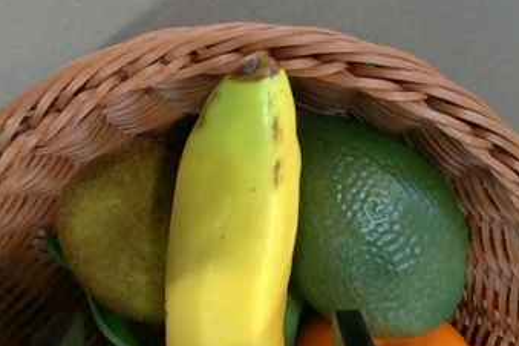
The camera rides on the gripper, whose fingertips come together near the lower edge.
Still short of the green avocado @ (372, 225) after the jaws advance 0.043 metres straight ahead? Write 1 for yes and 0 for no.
0
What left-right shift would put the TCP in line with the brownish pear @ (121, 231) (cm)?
left: 3.0 centimetres
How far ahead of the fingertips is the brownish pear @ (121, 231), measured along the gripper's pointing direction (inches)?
1.4 inches
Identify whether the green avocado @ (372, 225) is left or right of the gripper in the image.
right
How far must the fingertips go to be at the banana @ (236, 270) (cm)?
1.9 centimetres
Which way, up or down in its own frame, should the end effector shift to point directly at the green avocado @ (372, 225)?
up
